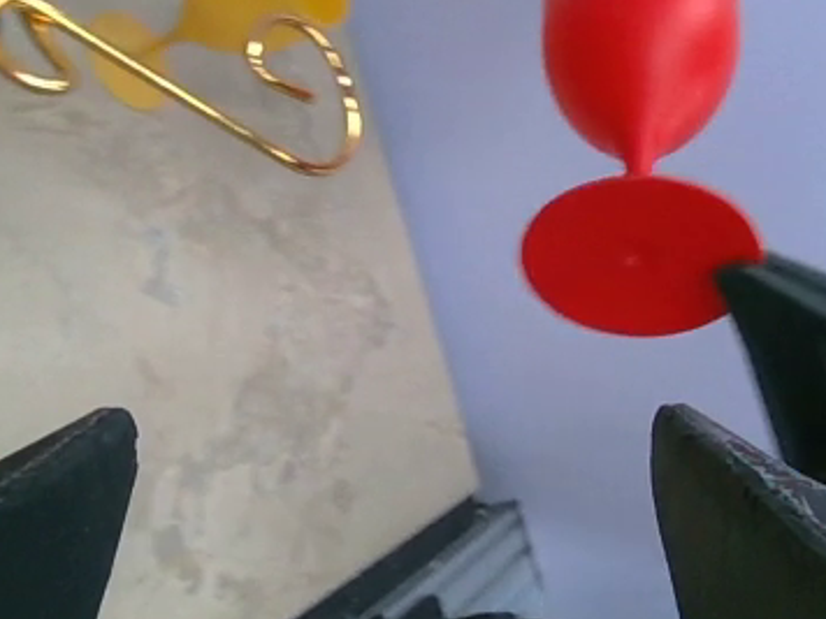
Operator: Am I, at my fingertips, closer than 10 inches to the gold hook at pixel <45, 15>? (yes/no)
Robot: yes
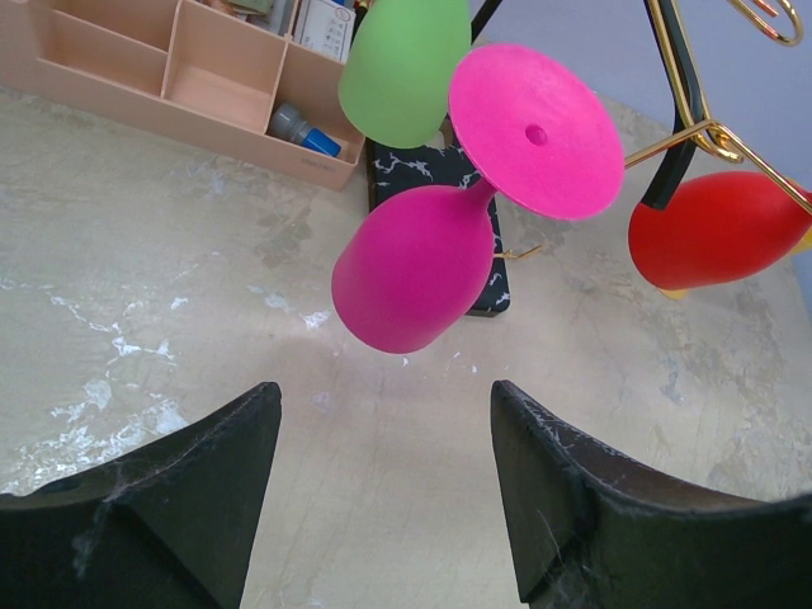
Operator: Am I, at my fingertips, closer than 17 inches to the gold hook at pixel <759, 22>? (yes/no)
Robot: yes
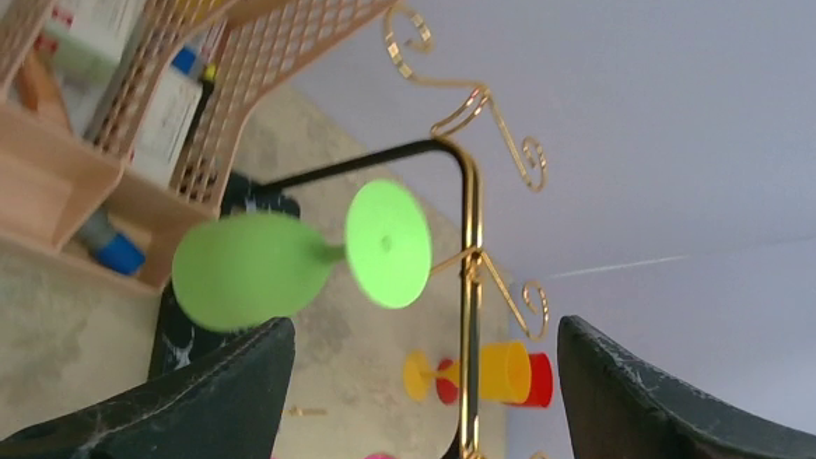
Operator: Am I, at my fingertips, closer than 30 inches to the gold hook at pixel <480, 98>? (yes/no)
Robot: yes
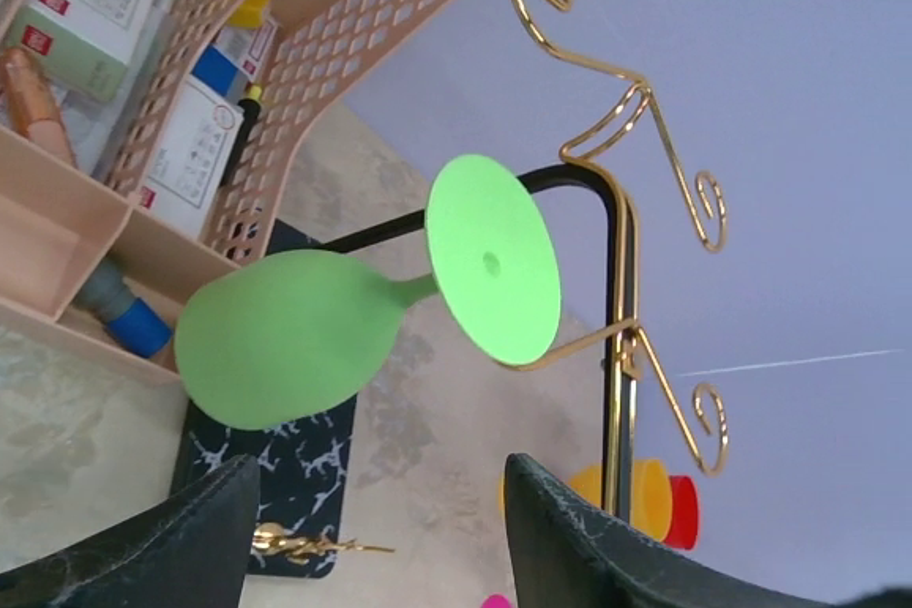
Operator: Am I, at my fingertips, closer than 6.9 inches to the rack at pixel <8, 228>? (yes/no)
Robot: no
